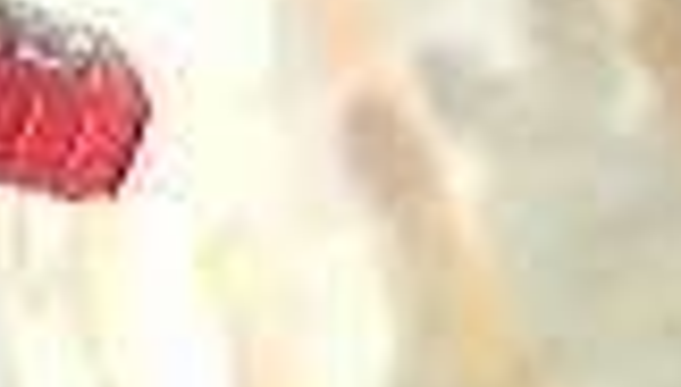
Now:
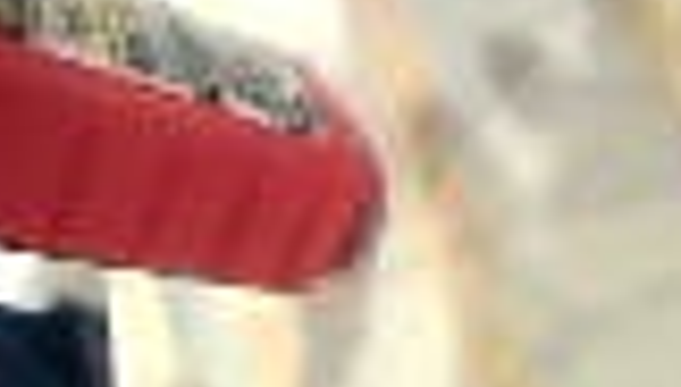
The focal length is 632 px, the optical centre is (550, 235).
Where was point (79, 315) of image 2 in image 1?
out of view
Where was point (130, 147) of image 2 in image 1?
out of view
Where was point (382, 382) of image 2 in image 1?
[145, 265]
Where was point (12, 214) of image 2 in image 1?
out of view
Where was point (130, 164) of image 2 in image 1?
out of view
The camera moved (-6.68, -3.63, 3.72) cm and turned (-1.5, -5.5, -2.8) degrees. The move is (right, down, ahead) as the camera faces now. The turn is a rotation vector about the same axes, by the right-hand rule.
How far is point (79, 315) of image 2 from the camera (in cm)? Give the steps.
In image 1: out of view, so can't triangulate
Depth ≈ 21.7 cm
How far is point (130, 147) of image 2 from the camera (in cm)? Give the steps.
In image 1: out of view, so can't triangulate
Depth ≈ 9.4 cm
